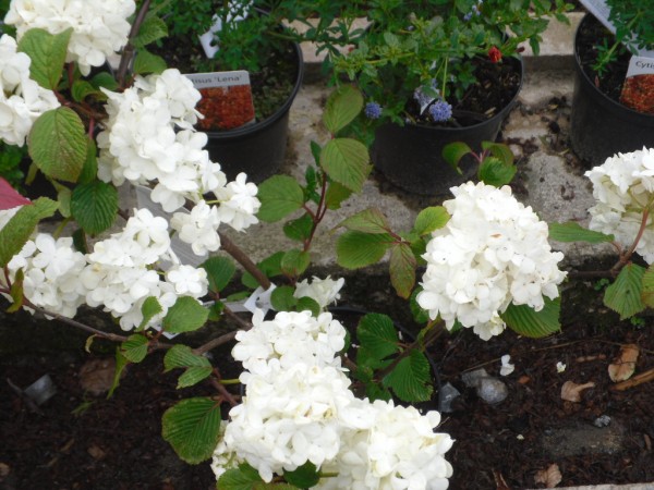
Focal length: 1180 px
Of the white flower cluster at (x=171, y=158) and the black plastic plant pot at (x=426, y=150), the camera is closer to the white flower cluster.
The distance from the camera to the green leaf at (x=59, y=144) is 35.5 in.
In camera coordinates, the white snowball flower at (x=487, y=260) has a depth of 34.6 in.
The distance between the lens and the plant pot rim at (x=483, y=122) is 51.6 in.
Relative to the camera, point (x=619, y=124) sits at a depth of 53.8 in.
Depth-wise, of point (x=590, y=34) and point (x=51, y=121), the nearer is point (x=51, y=121).
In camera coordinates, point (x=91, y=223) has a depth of 38.4 in.
